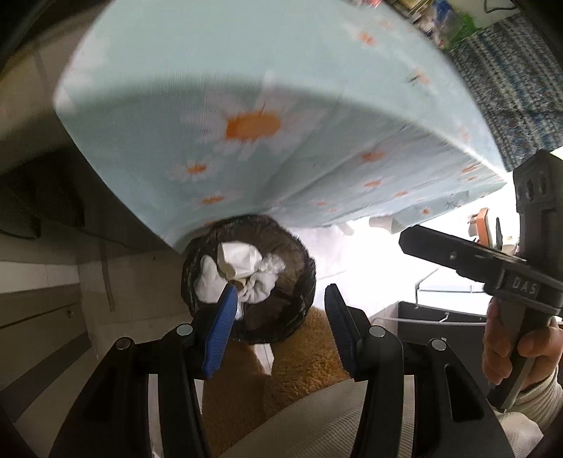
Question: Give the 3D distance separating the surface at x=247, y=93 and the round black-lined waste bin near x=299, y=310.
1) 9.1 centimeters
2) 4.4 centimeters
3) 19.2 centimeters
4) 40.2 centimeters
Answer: 4)

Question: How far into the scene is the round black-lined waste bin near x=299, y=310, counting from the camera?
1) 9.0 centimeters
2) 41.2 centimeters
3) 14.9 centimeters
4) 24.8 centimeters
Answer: 2)

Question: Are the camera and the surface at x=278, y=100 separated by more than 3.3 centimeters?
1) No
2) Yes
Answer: 2)

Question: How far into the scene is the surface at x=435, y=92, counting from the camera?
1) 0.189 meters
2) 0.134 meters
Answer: 2)

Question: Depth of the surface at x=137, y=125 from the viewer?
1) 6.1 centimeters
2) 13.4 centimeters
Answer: 1)

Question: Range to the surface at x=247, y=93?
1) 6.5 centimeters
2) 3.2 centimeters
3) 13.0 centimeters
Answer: 1)

